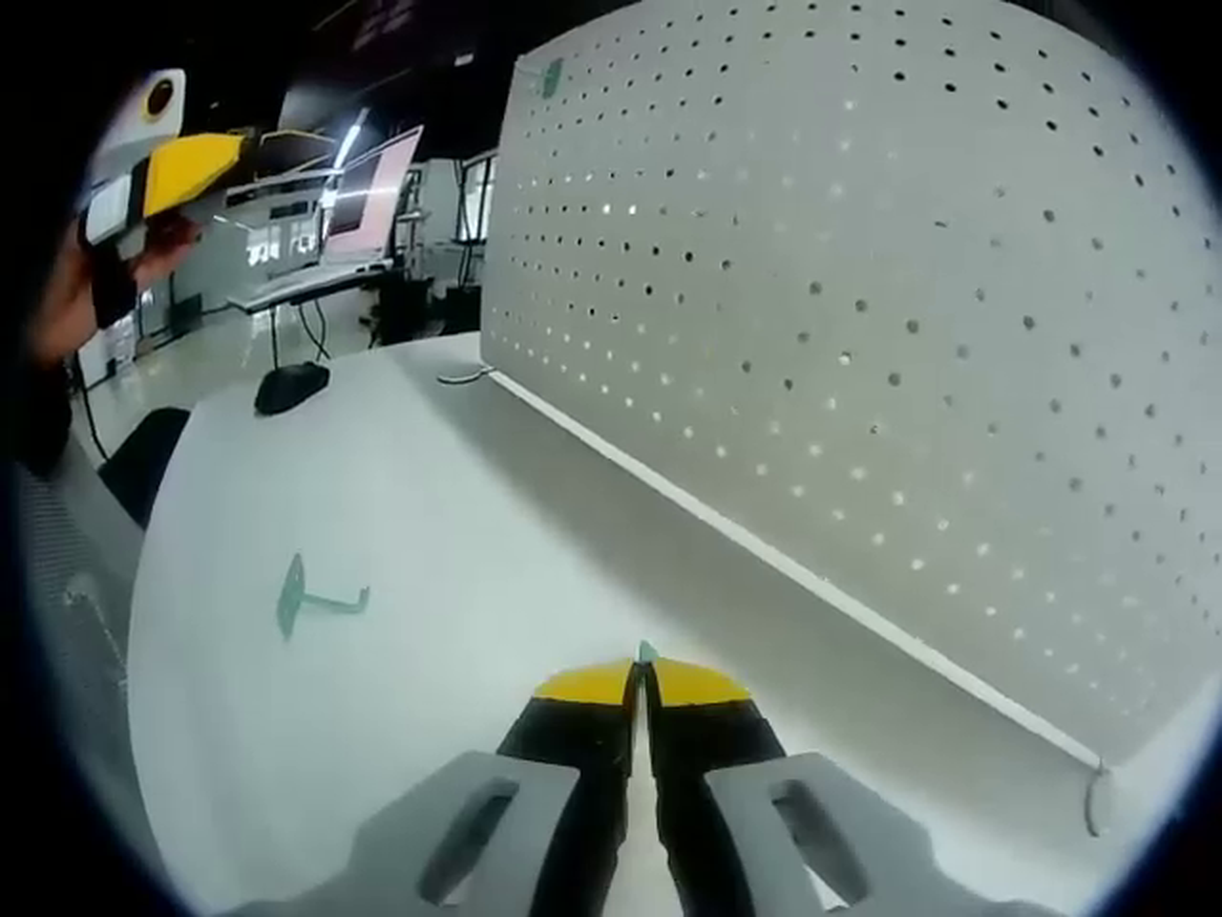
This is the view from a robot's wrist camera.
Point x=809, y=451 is 7.4cm above the tabletop.
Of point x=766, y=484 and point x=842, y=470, point x=766, y=484 is lower.
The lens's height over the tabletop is 15.3cm.
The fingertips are 4.2cm off the tabletop.
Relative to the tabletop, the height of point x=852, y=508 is 5.8cm.
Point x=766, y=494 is 3.9cm above the tabletop.
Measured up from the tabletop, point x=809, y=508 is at 4.5cm.
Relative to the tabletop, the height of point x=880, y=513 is 6.3cm.
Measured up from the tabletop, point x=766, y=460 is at 5.7cm.
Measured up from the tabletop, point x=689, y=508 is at 0.0cm.
